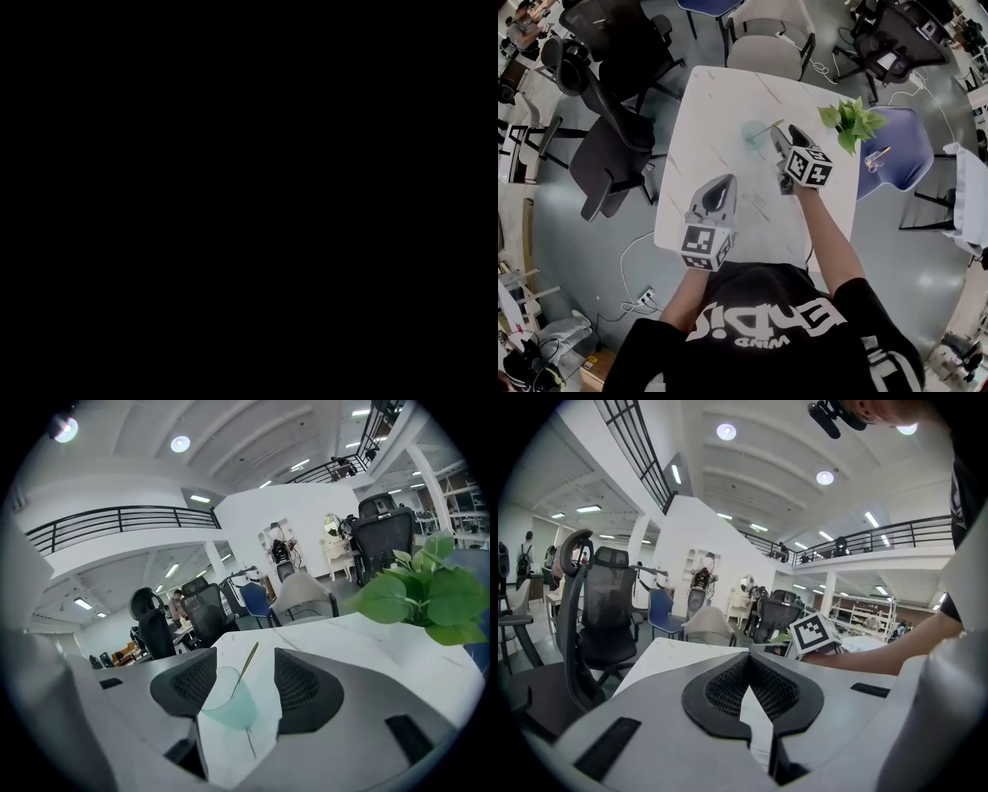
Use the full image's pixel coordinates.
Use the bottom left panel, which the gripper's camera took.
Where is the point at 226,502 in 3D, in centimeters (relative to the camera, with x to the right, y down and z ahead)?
(-61.0, -303.5, 320.3)

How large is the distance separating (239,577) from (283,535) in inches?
59.95

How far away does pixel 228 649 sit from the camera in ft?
1.267

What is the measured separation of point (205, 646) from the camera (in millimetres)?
1105

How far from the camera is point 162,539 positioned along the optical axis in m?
2.072

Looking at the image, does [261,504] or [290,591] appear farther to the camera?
[261,504]

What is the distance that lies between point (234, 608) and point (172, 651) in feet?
7.517

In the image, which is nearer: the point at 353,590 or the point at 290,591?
the point at 290,591

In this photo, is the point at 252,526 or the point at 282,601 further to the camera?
the point at 252,526

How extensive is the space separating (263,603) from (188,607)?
0.985 metres

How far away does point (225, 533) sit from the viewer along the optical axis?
370.4 cm

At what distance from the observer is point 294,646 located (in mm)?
271

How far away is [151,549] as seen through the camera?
196.6cm

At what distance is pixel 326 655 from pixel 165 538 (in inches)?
120.79

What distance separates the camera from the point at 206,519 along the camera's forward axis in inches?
138.70

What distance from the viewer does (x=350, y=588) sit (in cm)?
162.0

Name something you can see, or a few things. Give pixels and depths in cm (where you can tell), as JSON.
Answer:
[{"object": "spoon", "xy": [247, 664], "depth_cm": 27.9}, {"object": "cup", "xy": [227, 701]}]

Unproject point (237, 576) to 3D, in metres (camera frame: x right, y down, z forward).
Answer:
(-0.182, -0.414, 2.672)
